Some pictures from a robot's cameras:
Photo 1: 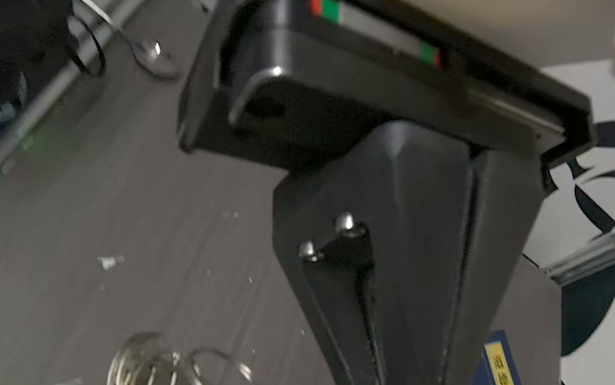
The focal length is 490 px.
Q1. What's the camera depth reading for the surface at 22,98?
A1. 482 millimetres.

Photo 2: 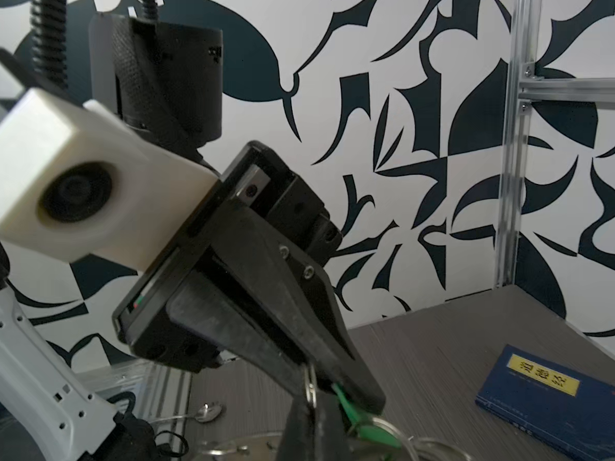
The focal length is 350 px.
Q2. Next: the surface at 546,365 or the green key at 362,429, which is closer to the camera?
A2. The green key at 362,429.

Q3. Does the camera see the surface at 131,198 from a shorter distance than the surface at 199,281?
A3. Yes.

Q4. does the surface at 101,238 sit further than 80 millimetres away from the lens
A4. Yes.

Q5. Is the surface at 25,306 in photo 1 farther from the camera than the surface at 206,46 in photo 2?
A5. Yes.

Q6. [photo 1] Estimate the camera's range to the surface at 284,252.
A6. 143 millimetres.

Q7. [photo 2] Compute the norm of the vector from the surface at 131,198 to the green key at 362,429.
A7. 97 millimetres.

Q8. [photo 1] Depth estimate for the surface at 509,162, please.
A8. 107 millimetres.

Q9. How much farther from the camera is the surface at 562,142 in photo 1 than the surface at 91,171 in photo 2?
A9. 40 millimetres.

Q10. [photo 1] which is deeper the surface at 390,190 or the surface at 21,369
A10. The surface at 21,369.

